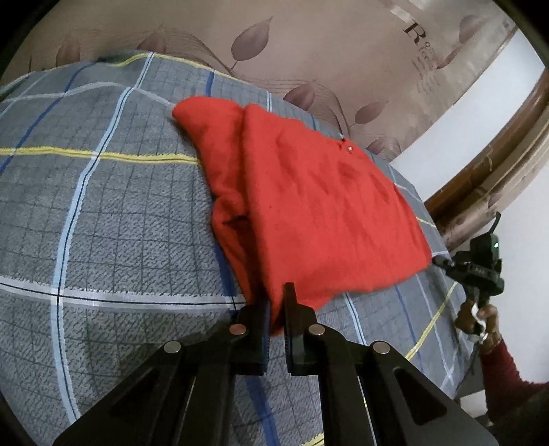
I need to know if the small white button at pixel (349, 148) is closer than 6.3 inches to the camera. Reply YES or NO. NO
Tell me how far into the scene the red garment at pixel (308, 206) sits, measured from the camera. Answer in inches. 7.4 inches
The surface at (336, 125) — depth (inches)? 17.3 inches
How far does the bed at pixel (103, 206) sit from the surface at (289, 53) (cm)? 36.9 centimeters
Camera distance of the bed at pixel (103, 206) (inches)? 4.0 inches
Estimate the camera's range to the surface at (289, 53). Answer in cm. 27.3 centimeters
